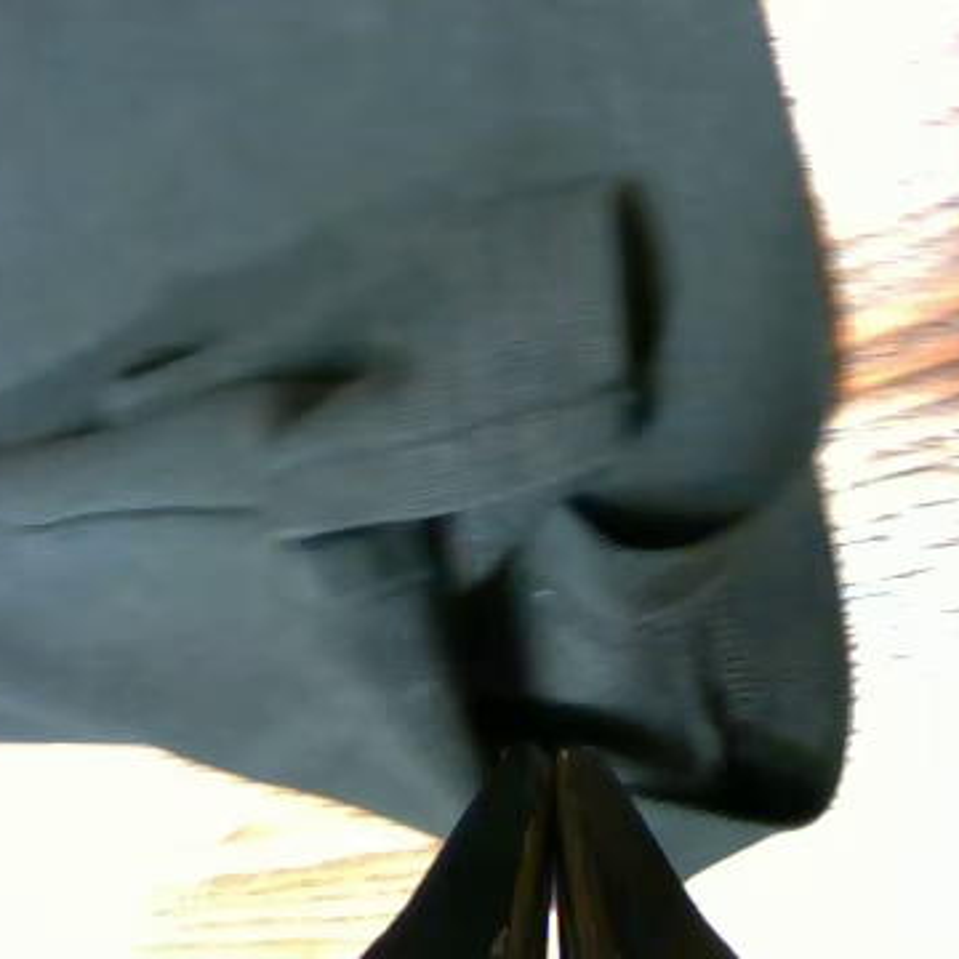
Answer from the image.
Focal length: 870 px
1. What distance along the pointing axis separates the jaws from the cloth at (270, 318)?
6.3 centimetres
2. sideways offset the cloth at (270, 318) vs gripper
left: 4.5 centimetres
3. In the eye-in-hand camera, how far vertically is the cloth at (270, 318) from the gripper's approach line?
up: 3.7 centimetres
